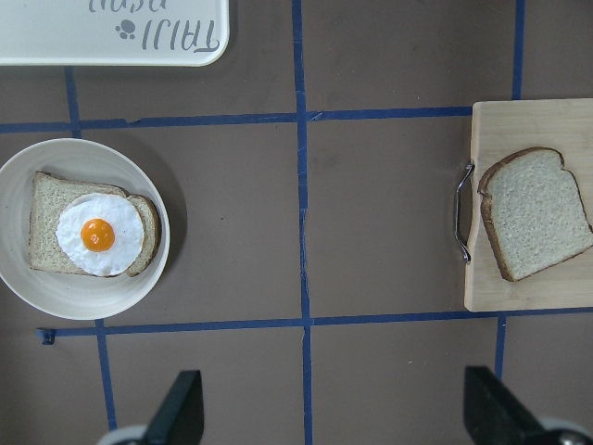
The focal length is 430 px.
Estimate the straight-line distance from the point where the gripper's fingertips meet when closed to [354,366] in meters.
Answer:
0.391

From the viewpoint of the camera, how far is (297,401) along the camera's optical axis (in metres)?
0.535

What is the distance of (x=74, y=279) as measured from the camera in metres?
0.495

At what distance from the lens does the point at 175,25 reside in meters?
0.448

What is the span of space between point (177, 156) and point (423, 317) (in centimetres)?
34.5

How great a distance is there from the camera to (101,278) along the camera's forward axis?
498 millimetres

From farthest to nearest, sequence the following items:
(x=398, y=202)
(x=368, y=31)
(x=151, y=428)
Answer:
(x=398, y=202) > (x=368, y=31) > (x=151, y=428)

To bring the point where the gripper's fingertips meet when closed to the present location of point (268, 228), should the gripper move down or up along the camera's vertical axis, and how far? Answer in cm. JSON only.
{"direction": "up", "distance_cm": 5.0}

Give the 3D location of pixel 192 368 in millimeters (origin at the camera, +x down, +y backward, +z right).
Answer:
(182, -522, -134)

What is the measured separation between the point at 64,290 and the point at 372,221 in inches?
14.34

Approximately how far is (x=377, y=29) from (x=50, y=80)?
354 mm

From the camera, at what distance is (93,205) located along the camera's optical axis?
459 millimetres

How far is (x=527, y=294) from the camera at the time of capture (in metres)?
0.503

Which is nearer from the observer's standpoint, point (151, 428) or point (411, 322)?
point (151, 428)

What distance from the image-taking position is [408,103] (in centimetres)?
47.2

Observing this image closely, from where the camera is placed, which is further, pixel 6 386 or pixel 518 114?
pixel 6 386

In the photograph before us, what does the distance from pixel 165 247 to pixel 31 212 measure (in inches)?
5.91

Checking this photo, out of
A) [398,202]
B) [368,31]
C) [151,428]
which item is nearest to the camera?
[151,428]

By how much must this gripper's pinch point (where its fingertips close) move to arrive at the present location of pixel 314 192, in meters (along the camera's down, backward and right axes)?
(-0.091, -0.327, 0.003)

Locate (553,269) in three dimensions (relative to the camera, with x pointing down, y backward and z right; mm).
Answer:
(58, -500, 294)

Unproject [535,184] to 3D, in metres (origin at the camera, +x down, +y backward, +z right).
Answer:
(-0.038, -0.468, 0.255)

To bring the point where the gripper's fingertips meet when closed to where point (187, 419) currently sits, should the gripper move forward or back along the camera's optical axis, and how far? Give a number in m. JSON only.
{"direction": "back", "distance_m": 0.033}

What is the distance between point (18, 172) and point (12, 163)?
1.4 centimetres

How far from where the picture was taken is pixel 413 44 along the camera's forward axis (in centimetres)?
46.0

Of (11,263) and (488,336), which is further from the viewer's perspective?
(488,336)

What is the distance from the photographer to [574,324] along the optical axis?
1.729 feet

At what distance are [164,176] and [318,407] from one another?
338 mm
